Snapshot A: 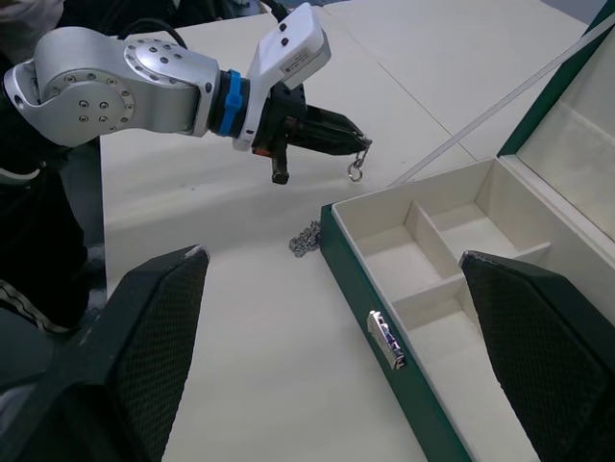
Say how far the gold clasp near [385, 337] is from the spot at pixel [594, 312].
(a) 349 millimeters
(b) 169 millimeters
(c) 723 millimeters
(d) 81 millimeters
(b)

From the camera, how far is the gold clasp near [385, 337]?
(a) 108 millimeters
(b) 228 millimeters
(b)

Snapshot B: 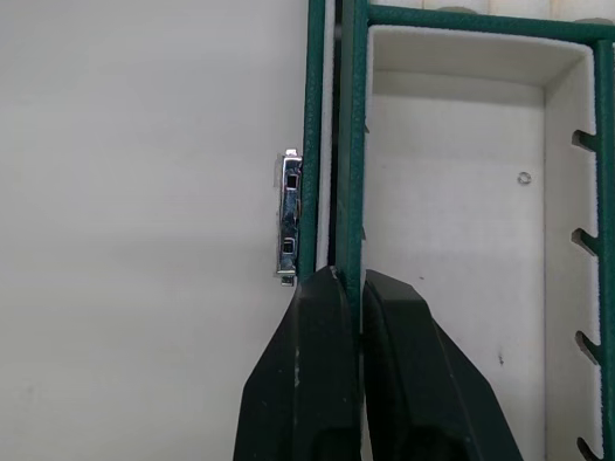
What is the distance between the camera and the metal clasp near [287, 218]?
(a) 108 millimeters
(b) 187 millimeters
(a)

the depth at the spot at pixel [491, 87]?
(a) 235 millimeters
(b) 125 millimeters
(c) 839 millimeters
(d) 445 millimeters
(b)

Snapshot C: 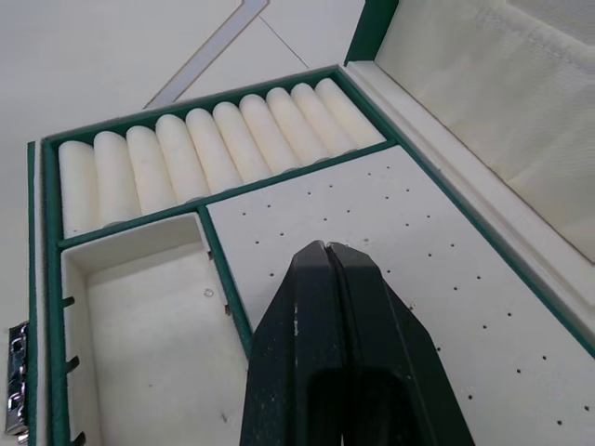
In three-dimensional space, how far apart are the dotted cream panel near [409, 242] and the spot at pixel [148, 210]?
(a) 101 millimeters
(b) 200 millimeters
(a)

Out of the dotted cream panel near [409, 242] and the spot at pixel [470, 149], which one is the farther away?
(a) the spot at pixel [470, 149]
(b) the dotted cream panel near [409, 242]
(a)

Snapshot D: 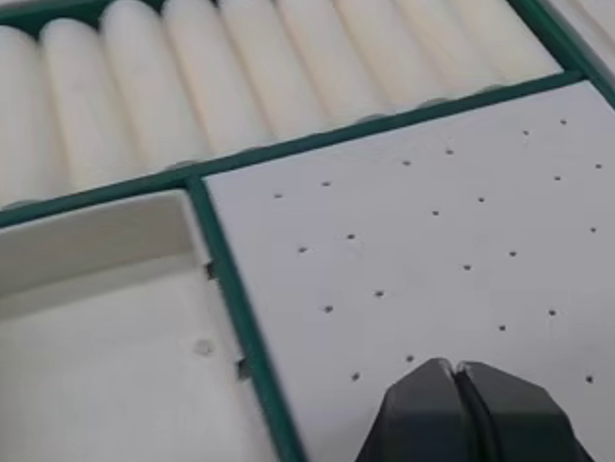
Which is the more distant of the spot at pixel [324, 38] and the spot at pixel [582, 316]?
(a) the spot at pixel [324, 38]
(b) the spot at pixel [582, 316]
(a)

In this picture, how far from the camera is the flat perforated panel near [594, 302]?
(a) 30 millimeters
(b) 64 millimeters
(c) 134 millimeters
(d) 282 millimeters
(c)

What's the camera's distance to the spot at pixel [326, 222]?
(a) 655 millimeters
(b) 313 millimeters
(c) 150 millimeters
(c)

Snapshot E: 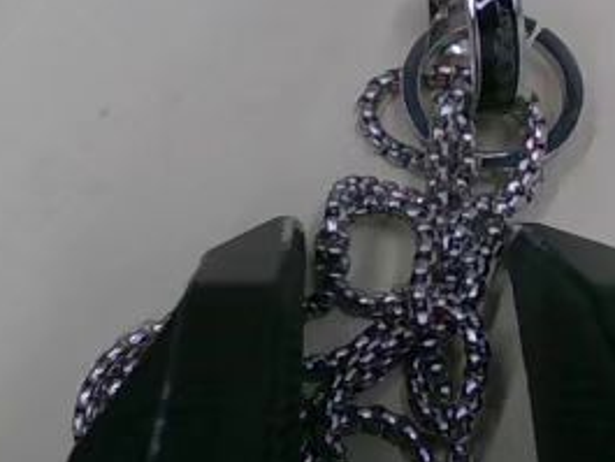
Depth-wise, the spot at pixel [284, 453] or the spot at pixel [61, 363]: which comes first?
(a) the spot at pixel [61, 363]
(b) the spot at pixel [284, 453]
(b)

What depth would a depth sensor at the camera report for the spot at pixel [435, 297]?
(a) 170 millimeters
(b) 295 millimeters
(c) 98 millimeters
(c)

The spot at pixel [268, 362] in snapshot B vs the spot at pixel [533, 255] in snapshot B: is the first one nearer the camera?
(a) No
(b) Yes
(b)

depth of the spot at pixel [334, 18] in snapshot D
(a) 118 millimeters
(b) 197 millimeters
(b)

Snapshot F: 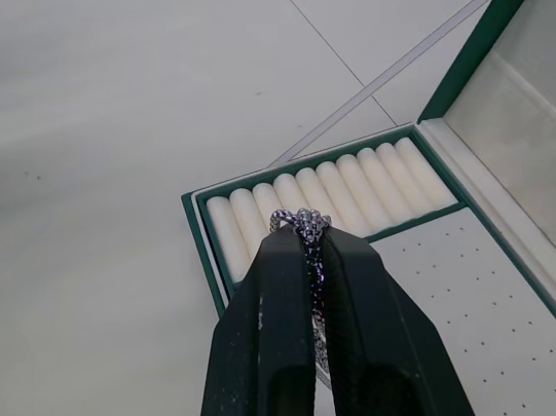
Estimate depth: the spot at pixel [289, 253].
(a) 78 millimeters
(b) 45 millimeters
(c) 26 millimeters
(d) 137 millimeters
(a)

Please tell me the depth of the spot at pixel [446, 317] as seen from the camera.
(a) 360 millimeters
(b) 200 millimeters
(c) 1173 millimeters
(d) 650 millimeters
(b)

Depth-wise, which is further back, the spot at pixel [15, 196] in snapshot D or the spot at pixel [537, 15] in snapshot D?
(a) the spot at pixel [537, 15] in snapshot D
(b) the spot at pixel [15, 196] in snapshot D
(a)

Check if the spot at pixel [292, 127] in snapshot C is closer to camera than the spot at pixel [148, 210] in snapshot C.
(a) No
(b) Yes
(a)

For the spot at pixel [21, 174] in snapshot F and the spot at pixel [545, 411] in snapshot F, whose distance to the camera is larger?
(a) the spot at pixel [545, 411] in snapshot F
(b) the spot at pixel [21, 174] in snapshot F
(b)

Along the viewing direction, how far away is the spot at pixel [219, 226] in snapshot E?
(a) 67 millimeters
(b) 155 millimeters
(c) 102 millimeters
(c)

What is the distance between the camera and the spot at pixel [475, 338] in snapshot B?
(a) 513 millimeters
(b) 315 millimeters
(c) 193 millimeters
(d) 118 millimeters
(d)

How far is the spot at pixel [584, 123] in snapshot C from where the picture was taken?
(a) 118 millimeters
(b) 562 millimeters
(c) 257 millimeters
(a)

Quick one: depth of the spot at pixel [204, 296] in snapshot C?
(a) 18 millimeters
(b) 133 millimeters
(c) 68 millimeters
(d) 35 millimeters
(b)

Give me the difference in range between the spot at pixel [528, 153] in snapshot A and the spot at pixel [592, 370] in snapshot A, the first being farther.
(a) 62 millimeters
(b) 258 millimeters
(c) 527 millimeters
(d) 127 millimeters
(b)

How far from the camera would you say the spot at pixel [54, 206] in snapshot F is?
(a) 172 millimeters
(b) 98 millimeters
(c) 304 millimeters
(c)

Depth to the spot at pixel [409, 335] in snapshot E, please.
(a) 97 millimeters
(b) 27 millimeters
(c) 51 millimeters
(a)

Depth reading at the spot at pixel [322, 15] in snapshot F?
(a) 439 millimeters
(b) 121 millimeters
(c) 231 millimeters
(a)

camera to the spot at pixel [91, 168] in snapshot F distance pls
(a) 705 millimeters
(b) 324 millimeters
(b)

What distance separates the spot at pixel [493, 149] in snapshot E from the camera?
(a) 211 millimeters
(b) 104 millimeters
(b)

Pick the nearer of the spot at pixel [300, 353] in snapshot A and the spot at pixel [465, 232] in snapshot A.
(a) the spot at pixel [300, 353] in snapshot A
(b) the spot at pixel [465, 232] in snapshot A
(a)

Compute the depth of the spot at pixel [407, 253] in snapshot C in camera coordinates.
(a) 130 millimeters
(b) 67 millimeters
(a)

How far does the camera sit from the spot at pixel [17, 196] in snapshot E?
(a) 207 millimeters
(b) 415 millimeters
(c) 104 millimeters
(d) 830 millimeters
(c)

